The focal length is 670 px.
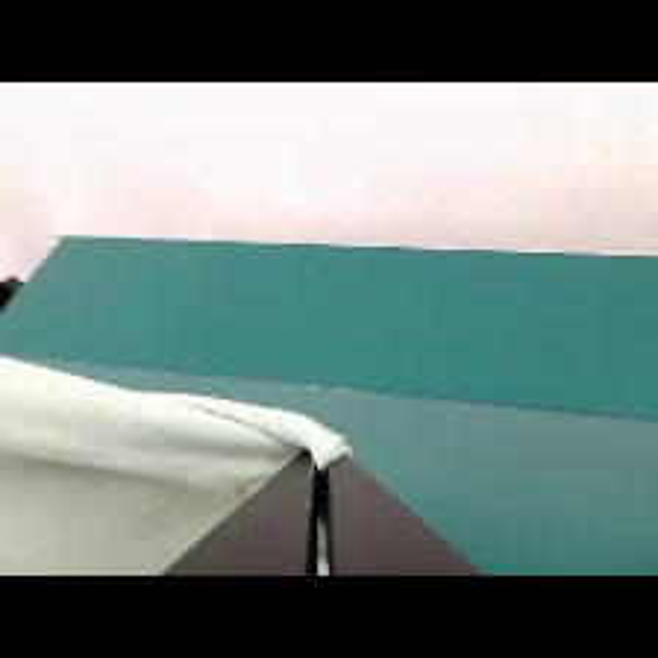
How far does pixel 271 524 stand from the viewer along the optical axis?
0.12m

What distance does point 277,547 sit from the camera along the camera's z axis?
113 mm

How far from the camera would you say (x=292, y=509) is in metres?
0.13

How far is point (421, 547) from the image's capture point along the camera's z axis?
110mm

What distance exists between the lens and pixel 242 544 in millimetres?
112

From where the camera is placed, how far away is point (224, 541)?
114mm

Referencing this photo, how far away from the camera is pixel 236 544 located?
11.2 centimetres

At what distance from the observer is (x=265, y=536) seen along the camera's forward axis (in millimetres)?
116
